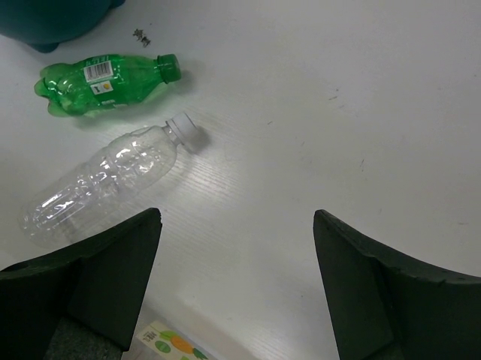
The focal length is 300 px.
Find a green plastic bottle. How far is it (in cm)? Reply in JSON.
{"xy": [107, 82], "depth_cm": 31.8}
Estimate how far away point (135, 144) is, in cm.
30.2
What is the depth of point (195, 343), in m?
0.322
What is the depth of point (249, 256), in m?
0.331
